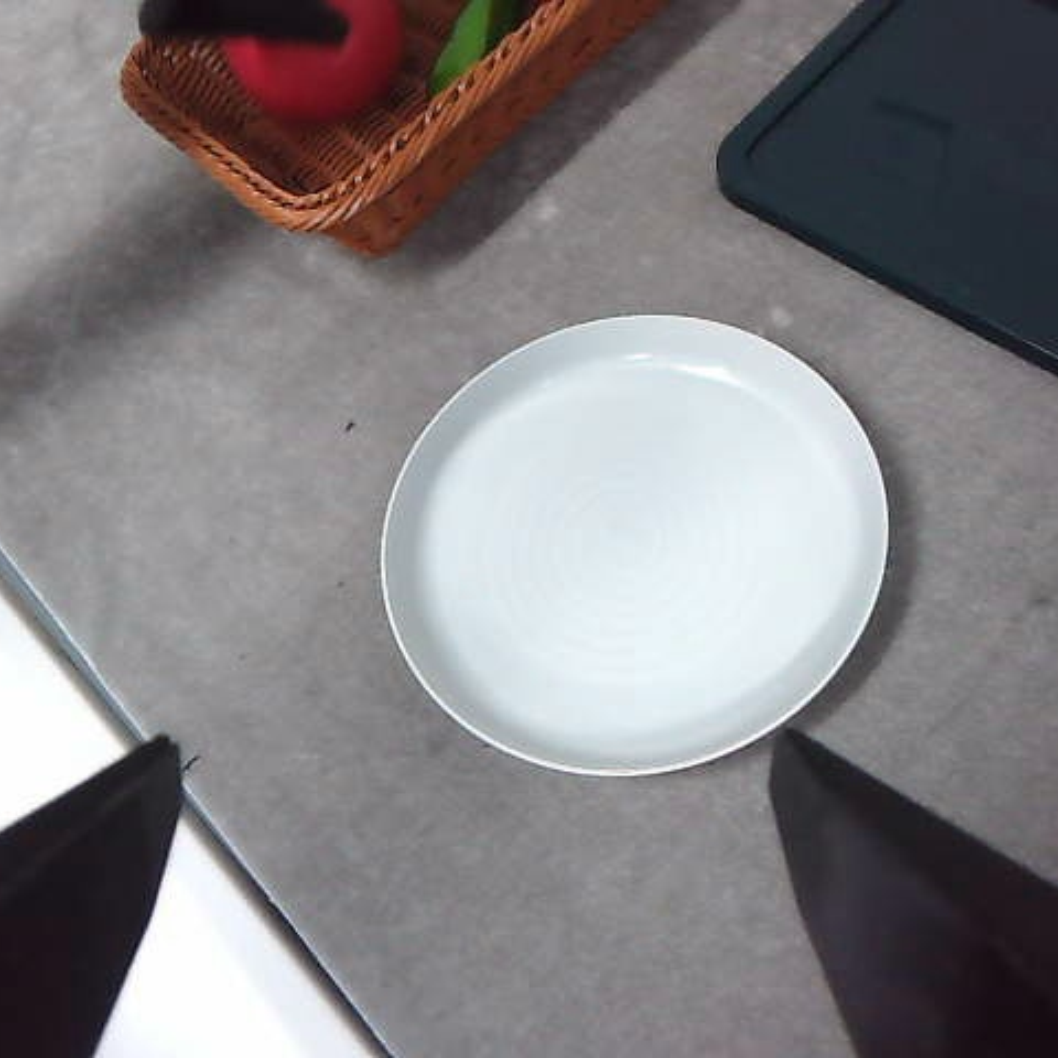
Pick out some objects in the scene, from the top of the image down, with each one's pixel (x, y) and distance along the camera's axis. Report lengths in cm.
red apple: [289, 80]; 47.2 cm
brown wicker basket: [366, 181]; 42.0 cm
white plate: [622, 545]; 37.8 cm

